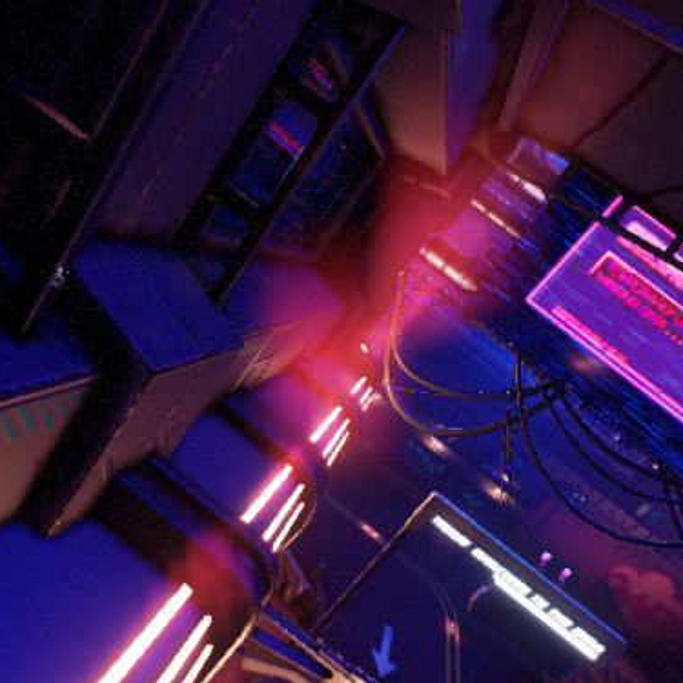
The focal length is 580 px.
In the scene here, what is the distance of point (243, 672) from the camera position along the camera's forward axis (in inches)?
563

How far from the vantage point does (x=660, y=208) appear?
19.1 feet

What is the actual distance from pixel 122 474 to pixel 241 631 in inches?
30.0

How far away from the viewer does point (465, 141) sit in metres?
5.78

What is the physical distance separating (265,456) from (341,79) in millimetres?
2346

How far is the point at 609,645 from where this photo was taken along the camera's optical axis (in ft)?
39.5

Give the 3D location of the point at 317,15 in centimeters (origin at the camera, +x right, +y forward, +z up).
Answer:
(-11, 268, 138)

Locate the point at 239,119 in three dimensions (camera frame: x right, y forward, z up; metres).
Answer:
(-0.43, 2.54, 0.90)

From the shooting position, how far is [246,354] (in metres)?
3.53

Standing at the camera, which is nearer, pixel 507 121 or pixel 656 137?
pixel 656 137

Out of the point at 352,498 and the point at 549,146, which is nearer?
the point at 549,146

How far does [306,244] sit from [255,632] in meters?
3.84

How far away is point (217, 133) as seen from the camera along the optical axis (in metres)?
2.45

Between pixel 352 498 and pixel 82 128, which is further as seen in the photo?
pixel 352 498

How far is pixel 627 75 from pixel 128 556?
4035 millimetres

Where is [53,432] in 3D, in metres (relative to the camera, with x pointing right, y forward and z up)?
(-0.91, 1.79, -0.29)

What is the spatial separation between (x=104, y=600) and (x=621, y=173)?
221 inches

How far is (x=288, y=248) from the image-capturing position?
510cm

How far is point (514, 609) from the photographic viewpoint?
1231 centimetres

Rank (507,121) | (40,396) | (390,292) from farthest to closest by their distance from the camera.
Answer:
(390,292)
(507,121)
(40,396)

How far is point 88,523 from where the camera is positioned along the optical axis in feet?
7.06

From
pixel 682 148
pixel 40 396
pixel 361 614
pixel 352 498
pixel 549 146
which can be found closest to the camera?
pixel 40 396

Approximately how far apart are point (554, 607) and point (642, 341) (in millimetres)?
5938
